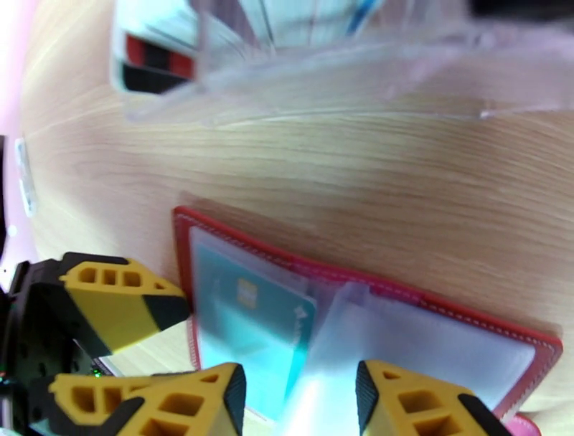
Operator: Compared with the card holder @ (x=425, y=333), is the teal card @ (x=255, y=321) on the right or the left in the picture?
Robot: left
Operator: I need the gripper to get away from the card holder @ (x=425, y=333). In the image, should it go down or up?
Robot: down
